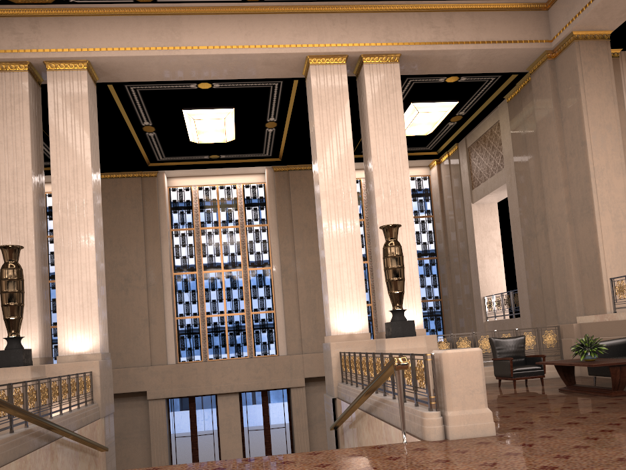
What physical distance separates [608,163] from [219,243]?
1091cm

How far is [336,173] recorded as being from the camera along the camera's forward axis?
1117cm

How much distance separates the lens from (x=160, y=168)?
1745 centimetres

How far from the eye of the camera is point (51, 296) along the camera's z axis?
17.1m

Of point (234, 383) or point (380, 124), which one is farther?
point (234, 383)

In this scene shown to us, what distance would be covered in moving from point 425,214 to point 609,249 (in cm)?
849

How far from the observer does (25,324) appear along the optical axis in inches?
393

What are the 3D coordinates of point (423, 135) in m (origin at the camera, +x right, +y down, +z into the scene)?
(3.07, -2.74, 16.90)

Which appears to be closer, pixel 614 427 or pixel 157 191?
pixel 614 427

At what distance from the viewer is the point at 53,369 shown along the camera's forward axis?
962cm

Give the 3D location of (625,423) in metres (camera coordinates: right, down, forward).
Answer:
(2.93, 1.76, 5.42)

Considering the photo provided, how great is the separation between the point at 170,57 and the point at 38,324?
5320mm

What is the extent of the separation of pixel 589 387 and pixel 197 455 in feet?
38.2

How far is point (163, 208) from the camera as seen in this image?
17.5 meters

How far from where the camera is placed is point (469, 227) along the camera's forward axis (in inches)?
656

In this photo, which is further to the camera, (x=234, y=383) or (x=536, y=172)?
(x=234, y=383)

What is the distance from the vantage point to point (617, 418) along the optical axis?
18.9 ft

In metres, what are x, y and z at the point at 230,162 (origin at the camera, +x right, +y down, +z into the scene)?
(-2.42, -2.11, 17.66)

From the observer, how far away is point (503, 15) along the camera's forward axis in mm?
11999

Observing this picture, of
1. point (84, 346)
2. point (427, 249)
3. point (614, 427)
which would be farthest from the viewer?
point (427, 249)

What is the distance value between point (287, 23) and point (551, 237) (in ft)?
21.8

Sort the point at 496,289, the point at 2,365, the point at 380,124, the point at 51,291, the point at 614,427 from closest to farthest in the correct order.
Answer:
1. the point at 614,427
2. the point at 2,365
3. the point at 380,124
4. the point at 496,289
5. the point at 51,291

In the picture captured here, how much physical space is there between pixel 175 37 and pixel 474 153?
8.77m
